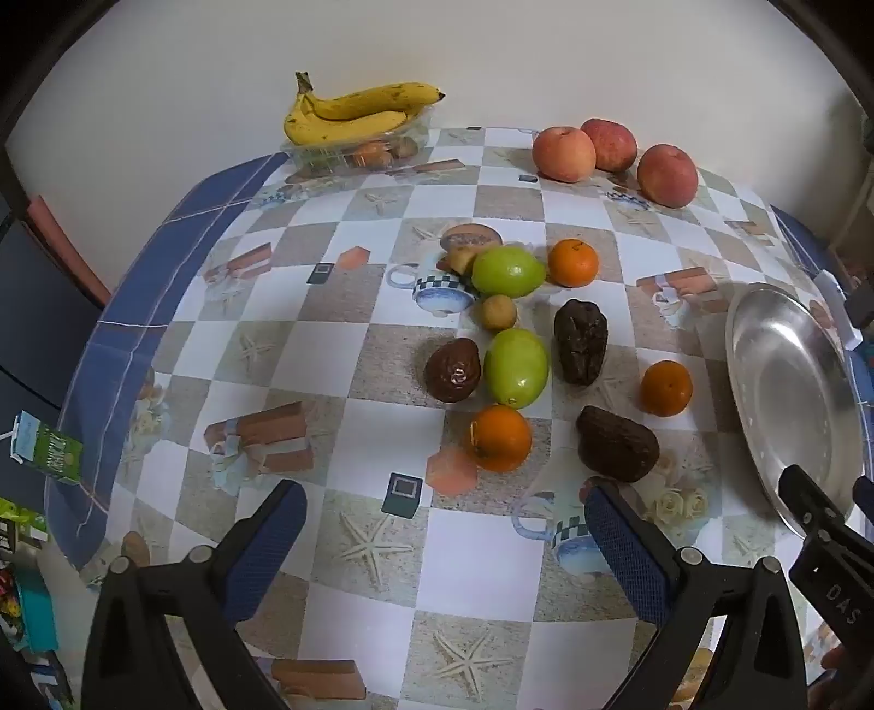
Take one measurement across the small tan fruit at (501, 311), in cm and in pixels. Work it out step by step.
Real size ≈ 2.3 cm
Opposite edges: (482, 313), (516, 311)
Size in the image = √((516 - 482)² + (313 - 311)²) = 34 px
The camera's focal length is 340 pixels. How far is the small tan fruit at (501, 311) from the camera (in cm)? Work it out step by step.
Distance = focal length · real size / size in the image = 340 · 2.3 / 34 = 23.0 cm
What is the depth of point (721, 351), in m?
0.205
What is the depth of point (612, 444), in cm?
16.7
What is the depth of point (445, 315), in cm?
24.0
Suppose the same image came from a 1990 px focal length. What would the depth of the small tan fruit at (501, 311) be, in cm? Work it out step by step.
Distance = focal length · real size / size in the image = 1990 · 2.3 / 34 = 134.6 cm
